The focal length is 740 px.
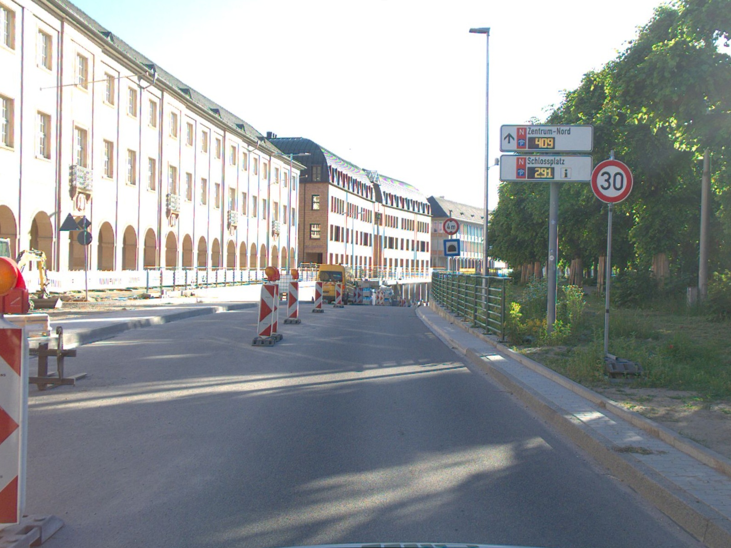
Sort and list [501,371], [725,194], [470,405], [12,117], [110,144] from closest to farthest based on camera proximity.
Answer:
[470,405] < [501,371] < [725,194] < [12,117] < [110,144]

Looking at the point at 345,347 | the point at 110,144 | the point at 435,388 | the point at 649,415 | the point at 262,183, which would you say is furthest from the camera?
the point at 262,183

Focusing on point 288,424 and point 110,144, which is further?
point 110,144

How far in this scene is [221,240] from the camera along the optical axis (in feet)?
210

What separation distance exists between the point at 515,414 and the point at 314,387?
9.27 feet

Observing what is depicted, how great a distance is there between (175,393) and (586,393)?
4924 millimetres

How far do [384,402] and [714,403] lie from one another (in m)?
3.62

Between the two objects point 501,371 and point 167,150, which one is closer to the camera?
point 501,371

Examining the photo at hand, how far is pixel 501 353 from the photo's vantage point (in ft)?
44.0

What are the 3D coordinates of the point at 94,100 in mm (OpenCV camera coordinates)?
(-14574, -8902, 40031)

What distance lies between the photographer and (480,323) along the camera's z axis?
1919 centimetres

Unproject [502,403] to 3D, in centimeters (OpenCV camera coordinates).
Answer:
(166, 150, 890)

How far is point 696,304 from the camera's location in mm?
22594

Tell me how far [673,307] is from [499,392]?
15871mm

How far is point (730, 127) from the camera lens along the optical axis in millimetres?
17194

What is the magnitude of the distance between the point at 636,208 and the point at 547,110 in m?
13.9

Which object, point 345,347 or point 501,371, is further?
point 345,347

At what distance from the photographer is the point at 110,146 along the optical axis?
43.0 meters

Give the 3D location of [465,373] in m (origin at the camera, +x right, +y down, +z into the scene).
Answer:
(1.57, 1.49, 11.60)

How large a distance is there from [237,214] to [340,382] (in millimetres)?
58412

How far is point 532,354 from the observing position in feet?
41.7

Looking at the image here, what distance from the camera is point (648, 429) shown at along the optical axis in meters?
6.70

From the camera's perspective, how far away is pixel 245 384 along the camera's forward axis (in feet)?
32.3
